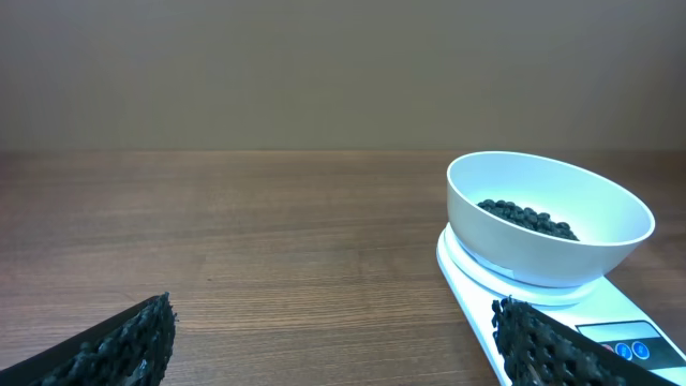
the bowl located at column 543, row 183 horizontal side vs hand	Right.
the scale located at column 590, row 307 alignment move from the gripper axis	Right: 21 cm, then down: 15 cm.
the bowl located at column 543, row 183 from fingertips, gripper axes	Right: 22 cm, then down: 9 cm, then forward: 28 cm.
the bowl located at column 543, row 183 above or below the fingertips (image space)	Above.
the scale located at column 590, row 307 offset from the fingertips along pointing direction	15 cm.
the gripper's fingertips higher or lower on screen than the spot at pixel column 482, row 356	Higher.
